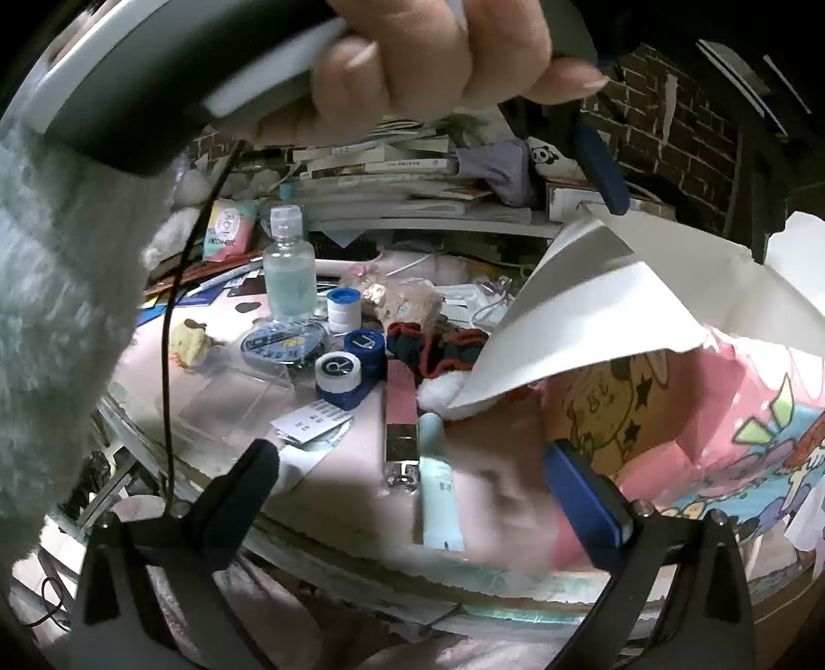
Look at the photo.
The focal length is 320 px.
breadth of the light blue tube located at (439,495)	17 millimeters
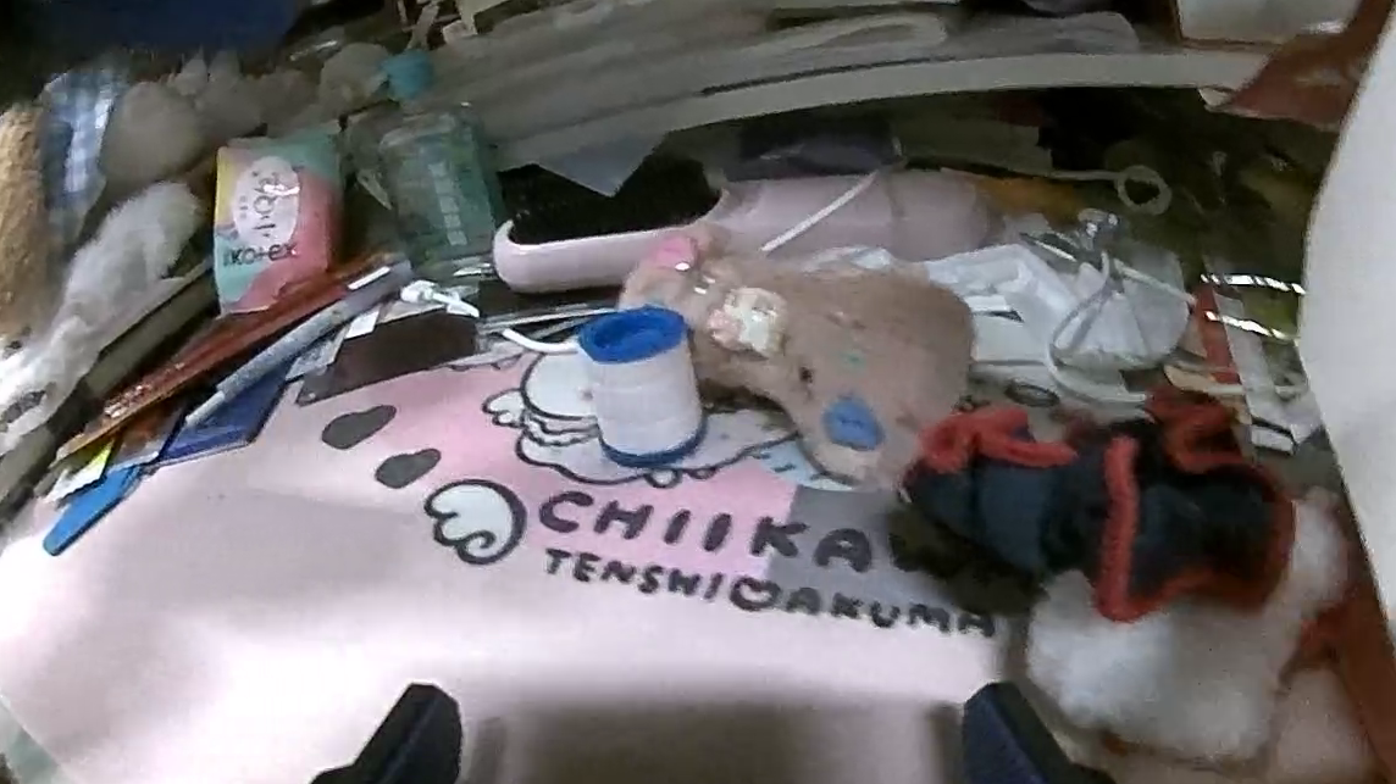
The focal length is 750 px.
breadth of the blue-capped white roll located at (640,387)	28 millimeters
